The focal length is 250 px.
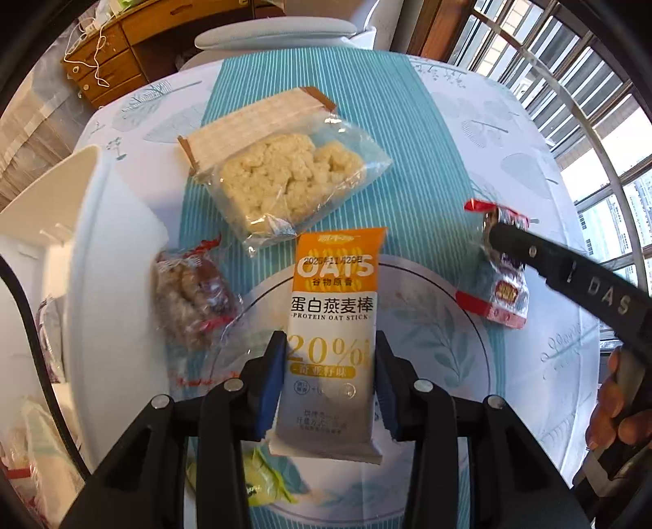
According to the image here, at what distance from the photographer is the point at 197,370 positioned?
0.447ft

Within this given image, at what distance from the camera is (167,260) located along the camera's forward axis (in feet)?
0.41

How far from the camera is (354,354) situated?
0.10 metres

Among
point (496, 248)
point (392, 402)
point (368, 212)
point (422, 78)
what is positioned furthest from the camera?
point (422, 78)

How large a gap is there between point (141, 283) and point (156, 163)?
0.13 metres

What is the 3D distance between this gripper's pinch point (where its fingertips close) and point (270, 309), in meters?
0.04

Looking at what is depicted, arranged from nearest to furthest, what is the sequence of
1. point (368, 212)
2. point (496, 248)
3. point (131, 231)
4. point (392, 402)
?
point (392, 402)
point (131, 231)
point (496, 248)
point (368, 212)

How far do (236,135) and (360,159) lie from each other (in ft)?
0.31

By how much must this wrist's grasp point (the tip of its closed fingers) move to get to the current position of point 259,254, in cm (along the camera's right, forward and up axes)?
(-4.1, 2.3, 4.8)

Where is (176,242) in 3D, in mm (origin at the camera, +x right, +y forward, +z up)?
(-104, 153, 24)

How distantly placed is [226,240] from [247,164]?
2.03 inches

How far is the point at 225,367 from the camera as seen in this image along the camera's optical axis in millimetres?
138

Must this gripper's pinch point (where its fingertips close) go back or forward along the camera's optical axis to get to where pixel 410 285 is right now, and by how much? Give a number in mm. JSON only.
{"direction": "forward", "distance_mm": 25}

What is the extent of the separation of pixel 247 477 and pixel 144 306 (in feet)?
0.39

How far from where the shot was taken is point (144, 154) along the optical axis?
17.0 cm

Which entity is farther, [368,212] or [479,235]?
[368,212]

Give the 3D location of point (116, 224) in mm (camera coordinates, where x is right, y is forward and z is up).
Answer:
(-99, 87, 25)

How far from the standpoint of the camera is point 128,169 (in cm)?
16.6

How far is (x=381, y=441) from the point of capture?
13.3 centimetres

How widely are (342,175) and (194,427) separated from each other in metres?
0.14

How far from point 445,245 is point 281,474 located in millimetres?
192

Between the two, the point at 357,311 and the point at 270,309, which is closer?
the point at 357,311

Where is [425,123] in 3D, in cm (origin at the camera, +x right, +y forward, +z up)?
(9.3, 18.9, 14.2)

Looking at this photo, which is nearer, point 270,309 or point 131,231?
point 131,231

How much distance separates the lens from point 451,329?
0.15 metres

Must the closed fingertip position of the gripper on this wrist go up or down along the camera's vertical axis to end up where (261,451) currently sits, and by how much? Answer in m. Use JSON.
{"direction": "down", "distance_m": 0.074}

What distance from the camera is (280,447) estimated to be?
95 millimetres
